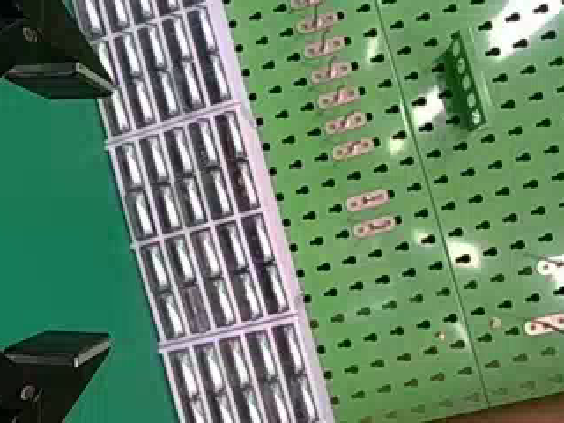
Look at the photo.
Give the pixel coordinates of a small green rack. (466, 83)
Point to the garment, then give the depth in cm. I can't spot any garment.
